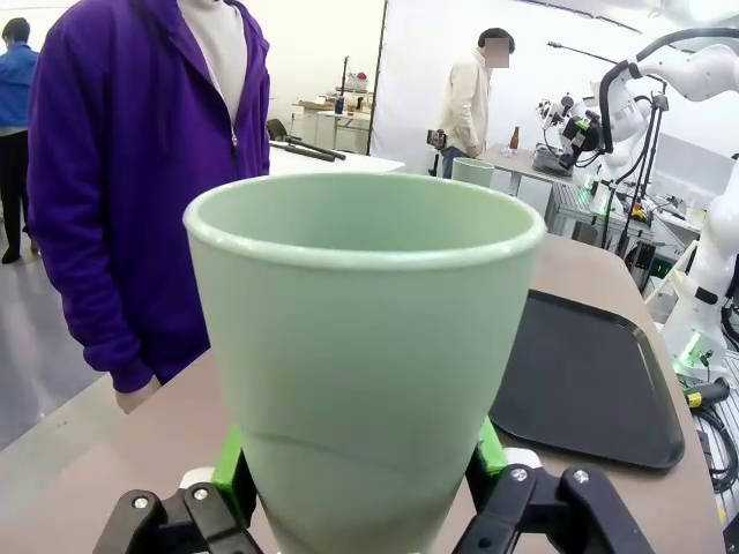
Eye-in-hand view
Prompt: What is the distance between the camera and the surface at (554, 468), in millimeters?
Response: roughly 341 millimeters

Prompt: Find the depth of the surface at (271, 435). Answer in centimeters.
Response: roughly 8.1 centimeters

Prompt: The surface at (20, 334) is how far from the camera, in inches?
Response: roughly 63.9 inches

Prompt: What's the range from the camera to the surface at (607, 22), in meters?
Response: roughly 2.440 meters

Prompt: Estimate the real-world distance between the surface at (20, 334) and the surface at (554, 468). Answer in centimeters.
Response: roughly 231.6 centimeters

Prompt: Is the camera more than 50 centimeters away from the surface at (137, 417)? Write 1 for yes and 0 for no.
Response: 0

